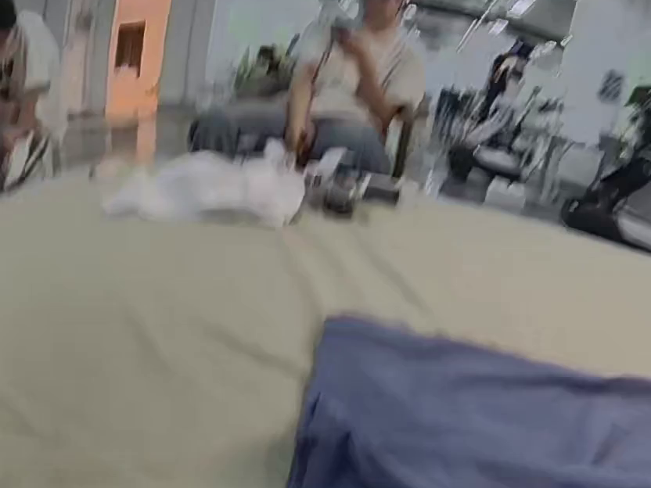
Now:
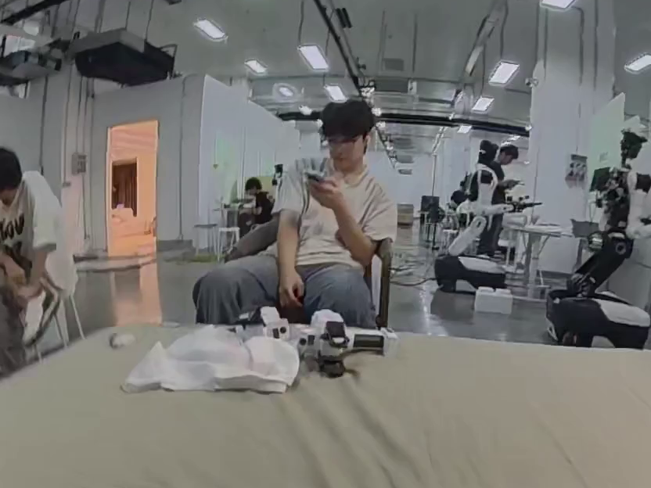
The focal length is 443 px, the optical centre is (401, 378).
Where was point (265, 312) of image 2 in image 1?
[269, 145]
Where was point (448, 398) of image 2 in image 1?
[472, 259]
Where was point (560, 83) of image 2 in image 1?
[608, 2]
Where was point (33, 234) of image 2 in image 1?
[24, 75]
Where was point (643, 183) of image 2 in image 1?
out of view
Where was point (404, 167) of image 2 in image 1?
[429, 54]
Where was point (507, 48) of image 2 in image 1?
out of view
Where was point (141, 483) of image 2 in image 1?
[93, 305]
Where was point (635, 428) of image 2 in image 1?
out of view
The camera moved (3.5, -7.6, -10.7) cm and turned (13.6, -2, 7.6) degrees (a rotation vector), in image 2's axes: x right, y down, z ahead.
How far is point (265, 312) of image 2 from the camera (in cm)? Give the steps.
Same point in image 1: (269, 145)
Lens distortion: too large to triangulate
Estimated depth: about 98.6 cm
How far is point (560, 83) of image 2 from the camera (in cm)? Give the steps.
Same point in image 1: (608, 2)
Lens distortion: too large to triangulate
Estimated depth: about 515.8 cm
